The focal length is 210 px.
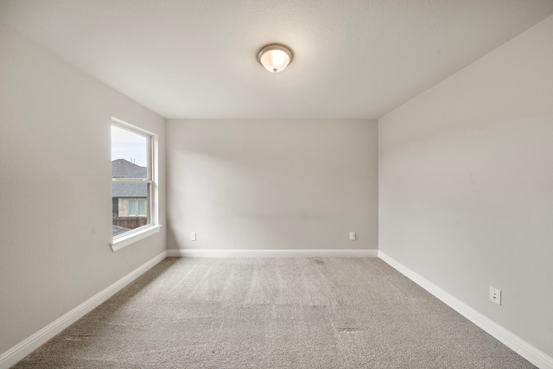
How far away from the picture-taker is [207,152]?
339 cm

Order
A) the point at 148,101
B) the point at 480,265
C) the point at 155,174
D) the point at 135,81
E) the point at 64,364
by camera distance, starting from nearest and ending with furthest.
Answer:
the point at 64,364, the point at 480,265, the point at 135,81, the point at 148,101, the point at 155,174

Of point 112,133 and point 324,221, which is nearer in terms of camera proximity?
point 112,133

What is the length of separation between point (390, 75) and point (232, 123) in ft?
7.50

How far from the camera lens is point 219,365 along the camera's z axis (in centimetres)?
138

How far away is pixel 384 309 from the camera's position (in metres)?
1.99

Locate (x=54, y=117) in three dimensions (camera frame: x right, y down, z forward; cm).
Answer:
(-178, -54, 166)

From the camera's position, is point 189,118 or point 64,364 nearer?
point 64,364

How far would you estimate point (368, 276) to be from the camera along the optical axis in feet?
8.80

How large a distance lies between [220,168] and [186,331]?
7.38ft

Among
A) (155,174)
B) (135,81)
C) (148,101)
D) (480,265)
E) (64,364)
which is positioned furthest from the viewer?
(155,174)

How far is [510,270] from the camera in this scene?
60.4 inches

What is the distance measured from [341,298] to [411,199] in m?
1.49

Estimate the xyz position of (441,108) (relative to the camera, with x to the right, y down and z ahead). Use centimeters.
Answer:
(170, -79, 214)

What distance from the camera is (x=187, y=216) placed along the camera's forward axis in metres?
3.40

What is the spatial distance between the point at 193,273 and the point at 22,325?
150 centimetres

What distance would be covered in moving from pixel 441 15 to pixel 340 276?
8.70 feet

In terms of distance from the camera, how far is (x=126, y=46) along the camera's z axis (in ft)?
5.10

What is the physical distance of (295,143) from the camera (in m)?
3.41

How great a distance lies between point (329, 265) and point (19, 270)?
309 cm

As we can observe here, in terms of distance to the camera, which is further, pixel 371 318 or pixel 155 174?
pixel 155 174

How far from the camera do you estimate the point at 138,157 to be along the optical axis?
2898 mm

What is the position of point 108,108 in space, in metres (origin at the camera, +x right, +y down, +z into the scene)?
(-1.79, -0.81, 2.21)
